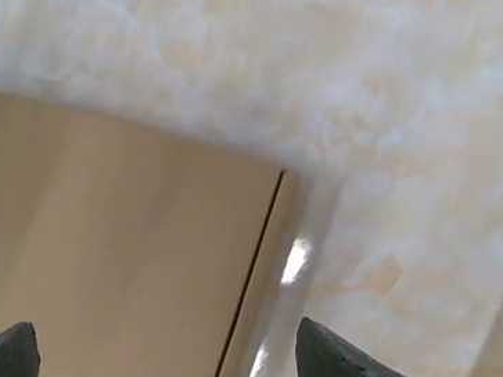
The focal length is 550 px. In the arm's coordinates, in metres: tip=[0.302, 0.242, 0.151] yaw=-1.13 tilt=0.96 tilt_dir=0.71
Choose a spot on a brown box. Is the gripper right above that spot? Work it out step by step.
Brown box: pixel (128, 237)
Spot straight below the gripper: (269, 309)
Offset right in the image ≈ -0.063 m
Offset up in the image ≈ 0.035 m
Image right, in the arm's axes = (cos(yaw), sin(yaw)) = (cos(-1.13), sin(-1.13)) = (0.427, -0.904)
Image up, in the arm's axes = (-sin(yaw), cos(yaw)) = (0.904, 0.427)
Move = offset right × image right + offset up × image up = -0.063 × (0.427, -0.904) + 0.035 × (0.904, 0.427) = (0.005, 0.072) m
Goal = tip + move = (0.302, 0.242) + (0.005, 0.072) = (0.307, 0.314) m
Length of the move = √(0.005² + 0.072²) = 0.072 m
Lined up (within 0.02 m)? 0.072 ≥ 0.02, so no
